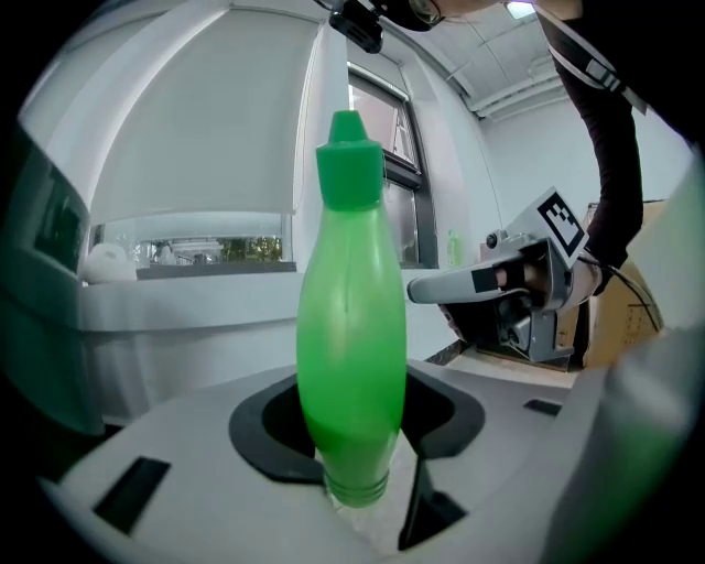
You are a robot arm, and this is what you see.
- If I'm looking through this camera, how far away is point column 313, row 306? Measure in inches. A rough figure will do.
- Its depth is about 3 in.
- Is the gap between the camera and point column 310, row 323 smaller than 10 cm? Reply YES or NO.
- YES
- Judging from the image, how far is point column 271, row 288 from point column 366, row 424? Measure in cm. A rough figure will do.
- About 29 cm apart.
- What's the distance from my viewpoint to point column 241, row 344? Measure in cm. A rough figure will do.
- Maybe 29 cm.
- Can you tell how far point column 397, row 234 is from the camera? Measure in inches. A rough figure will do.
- It's 40 in away.
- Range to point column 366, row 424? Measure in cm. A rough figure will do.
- The depth is 6 cm.
